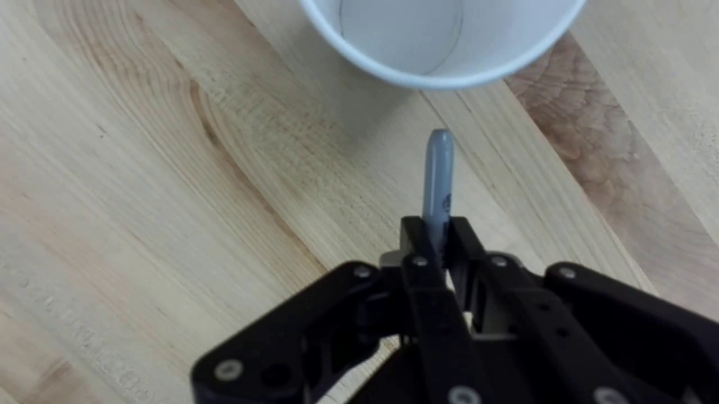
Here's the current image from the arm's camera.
The range from the camera to the spot at pixel (472, 65) is 144 millimetres.
The spot at pixel (591, 100) is at a depth of 226 millimetres.
The spot at pixel (49, 29) appears at a camera distance of 212 millimetres.
